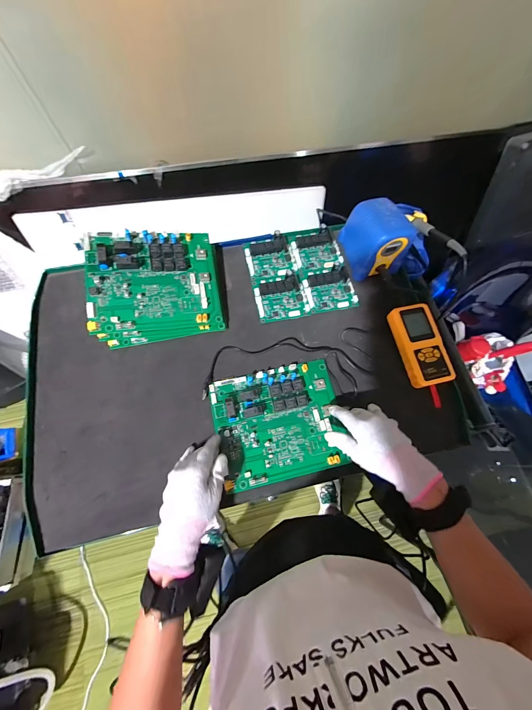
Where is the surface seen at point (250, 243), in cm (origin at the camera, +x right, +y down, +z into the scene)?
(-3.1, -22.0, 57.7)

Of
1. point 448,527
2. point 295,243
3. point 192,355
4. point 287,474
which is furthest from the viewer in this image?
point 295,243

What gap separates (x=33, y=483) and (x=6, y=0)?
4.067ft

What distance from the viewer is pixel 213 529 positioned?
1065mm

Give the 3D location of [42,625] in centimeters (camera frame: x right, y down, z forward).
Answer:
(-78.5, 94.8, 102.1)

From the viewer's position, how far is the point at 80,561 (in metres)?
1.099

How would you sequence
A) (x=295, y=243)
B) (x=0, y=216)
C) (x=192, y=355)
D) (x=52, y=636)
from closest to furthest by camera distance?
1. (x=192, y=355)
2. (x=295, y=243)
3. (x=0, y=216)
4. (x=52, y=636)

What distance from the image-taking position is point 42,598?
1.073 meters

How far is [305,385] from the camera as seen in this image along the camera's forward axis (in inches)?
19.35

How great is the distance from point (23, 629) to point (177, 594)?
1157 millimetres

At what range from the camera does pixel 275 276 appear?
1.835ft

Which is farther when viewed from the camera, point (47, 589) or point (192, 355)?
point (47, 589)

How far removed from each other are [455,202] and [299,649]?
1.121 meters

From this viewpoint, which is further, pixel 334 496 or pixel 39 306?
pixel 334 496

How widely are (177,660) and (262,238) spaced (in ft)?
2.033

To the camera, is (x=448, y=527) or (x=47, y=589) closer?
(x=448, y=527)

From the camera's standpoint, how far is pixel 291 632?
246 millimetres

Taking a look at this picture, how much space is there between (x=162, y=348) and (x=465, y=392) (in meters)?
0.563

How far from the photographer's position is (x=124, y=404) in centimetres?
44.9

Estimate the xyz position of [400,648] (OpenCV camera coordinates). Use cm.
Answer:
(9.5, 20.7, 20.5)

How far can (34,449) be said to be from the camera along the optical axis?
439 mm

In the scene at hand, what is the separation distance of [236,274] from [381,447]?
1.287 ft

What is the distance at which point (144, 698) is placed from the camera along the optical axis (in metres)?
0.267
